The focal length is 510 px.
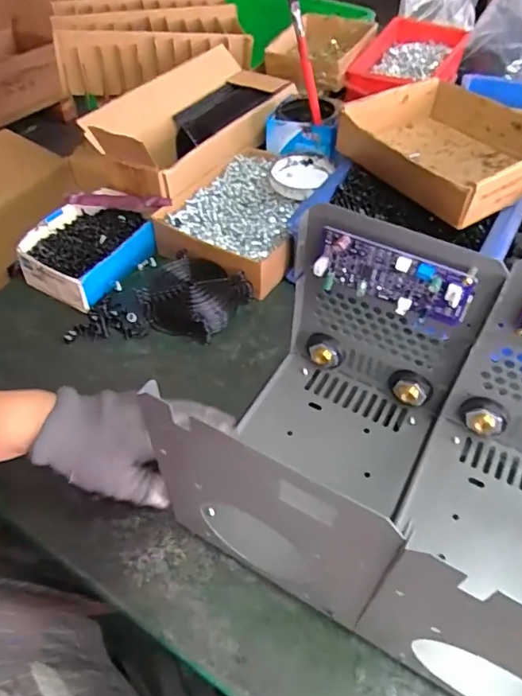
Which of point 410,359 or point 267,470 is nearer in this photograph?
point 267,470

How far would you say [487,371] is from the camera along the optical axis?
0.426 metres

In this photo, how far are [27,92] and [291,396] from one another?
2196 millimetres

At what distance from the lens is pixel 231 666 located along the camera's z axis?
357mm

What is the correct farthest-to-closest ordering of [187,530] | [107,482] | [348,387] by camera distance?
1. [348,387]
2. [187,530]
3. [107,482]

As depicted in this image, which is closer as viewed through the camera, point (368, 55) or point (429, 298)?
point (429, 298)

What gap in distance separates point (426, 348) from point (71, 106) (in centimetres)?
237.0

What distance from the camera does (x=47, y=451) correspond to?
1.177ft

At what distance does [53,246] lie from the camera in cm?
59.6

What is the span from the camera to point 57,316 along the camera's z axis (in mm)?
570

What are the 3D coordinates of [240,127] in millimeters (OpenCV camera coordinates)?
(-28, -297, 681)

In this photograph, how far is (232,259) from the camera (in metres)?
0.571

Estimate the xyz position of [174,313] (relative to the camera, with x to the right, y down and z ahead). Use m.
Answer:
(-0.094, -0.037, 0.550)

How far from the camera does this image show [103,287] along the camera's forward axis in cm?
57.6

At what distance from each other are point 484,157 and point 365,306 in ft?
1.157

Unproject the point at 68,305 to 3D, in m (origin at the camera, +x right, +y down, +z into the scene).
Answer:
(-0.220, -0.049, 0.577)

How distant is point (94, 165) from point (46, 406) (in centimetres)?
79.4

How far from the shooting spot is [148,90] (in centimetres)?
69.7

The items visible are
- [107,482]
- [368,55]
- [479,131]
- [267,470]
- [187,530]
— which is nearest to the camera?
[267,470]

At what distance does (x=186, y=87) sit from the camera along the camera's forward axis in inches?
28.98

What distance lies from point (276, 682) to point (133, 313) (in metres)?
0.375

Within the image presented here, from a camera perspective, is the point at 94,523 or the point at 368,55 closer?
the point at 94,523

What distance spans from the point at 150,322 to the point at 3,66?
2.049 metres
